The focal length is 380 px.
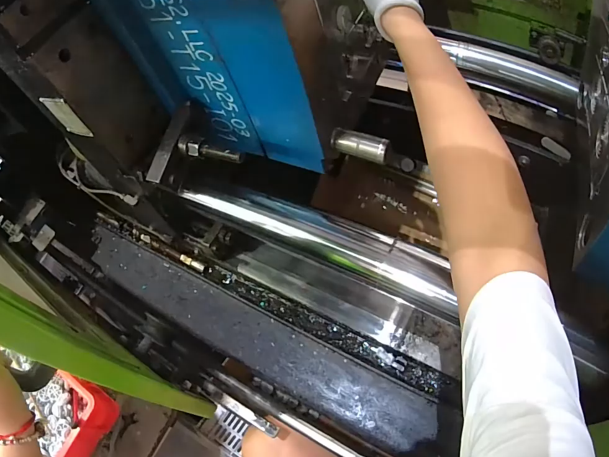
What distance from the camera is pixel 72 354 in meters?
0.236

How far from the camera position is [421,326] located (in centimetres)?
49.9

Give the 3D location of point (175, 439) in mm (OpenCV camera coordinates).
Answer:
(-356, 648, 990)

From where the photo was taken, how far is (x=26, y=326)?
19.7cm

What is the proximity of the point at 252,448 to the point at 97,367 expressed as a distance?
11.35 inches

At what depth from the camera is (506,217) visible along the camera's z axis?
0.269 m

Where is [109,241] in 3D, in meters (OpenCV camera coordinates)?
(-0.388, 0.025, 0.696)

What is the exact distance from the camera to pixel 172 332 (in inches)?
18.71

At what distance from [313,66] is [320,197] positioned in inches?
22.03

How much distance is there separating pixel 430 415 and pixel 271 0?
502 mm

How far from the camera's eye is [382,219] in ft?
2.895

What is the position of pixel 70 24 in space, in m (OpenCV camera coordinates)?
(-0.221, -0.220, 0.299)

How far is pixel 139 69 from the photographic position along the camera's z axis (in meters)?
0.390

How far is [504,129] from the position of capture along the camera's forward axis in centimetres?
67.7

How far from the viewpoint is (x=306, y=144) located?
0.437 m
